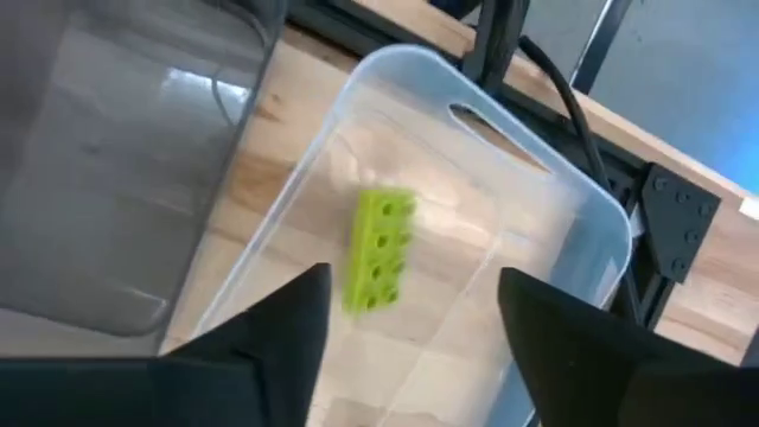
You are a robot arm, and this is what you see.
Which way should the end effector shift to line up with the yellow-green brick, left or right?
left
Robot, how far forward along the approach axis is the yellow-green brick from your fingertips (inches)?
3.4
